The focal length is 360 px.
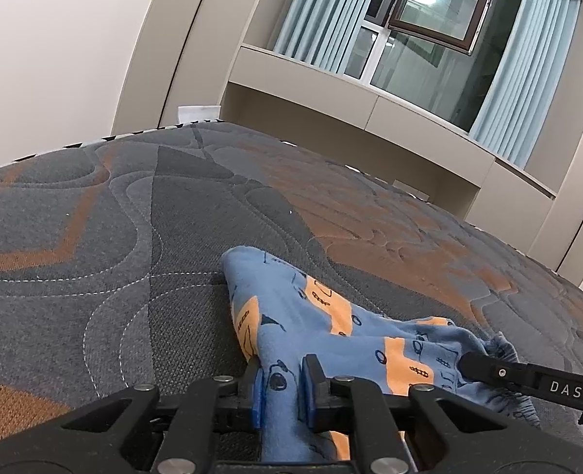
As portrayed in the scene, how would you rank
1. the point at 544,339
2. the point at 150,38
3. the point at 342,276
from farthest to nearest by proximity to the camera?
the point at 150,38, the point at 544,339, the point at 342,276

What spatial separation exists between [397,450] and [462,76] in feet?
9.549

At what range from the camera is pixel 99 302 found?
216 mm

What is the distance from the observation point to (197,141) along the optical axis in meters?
0.781

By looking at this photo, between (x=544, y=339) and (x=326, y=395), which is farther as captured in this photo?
(x=544, y=339)

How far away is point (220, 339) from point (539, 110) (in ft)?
8.594

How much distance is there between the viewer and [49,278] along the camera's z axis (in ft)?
0.705

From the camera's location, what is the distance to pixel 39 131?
3.997 ft

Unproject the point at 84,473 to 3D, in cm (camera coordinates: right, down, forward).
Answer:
(-3.8, 4.2, 4.8)

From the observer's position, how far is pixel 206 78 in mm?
1657

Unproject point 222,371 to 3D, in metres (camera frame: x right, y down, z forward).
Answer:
(-0.042, 0.080, 0.205)

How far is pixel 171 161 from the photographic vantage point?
21.72 inches

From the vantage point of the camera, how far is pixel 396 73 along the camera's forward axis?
90.95 inches

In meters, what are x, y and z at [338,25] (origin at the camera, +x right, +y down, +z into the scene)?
(0.280, -1.282, 1.920)

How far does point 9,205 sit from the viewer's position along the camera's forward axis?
270mm

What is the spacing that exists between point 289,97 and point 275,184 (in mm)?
1174

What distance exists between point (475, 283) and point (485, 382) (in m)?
0.442

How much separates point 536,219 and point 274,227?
191.4 centimetres

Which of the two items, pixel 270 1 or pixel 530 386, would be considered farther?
pixel 270 1

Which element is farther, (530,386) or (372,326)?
(372,326)

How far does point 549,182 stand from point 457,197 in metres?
0.649

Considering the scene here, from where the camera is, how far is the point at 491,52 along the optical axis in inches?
87.15

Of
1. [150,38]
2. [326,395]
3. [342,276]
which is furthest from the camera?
[150,38]
